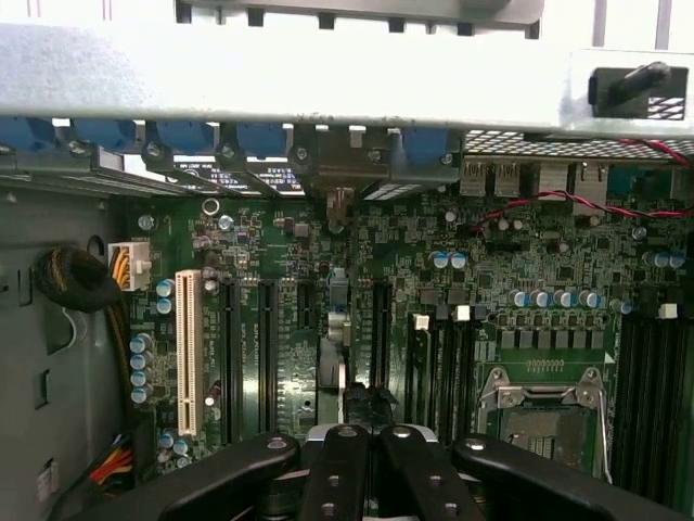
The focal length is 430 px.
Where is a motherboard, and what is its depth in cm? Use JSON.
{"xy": [485, 320], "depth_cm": 23.8}
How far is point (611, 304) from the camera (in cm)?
24.2
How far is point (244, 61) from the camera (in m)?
0.077
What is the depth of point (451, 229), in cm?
23.3
